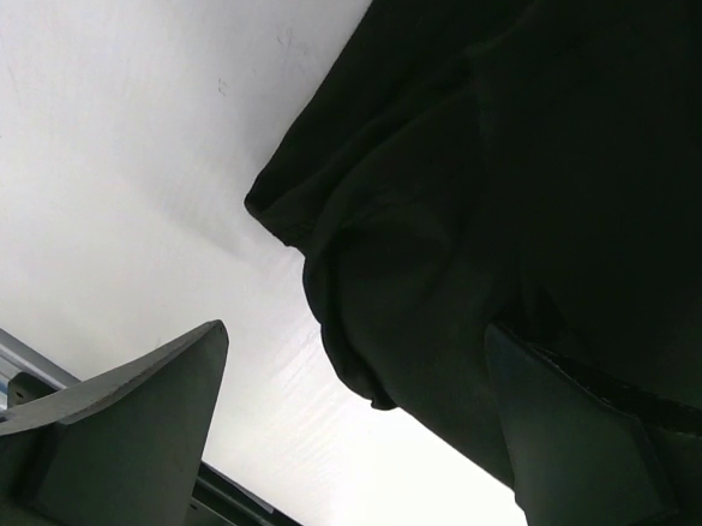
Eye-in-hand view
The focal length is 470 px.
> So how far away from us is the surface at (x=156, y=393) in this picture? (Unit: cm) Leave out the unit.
9.9
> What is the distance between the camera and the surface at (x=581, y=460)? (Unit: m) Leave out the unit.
0.084
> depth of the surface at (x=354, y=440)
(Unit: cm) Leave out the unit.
21.3
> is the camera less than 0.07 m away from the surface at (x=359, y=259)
nope
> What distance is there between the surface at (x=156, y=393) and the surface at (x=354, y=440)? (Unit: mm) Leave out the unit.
133
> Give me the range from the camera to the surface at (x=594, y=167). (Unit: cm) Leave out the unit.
11.3
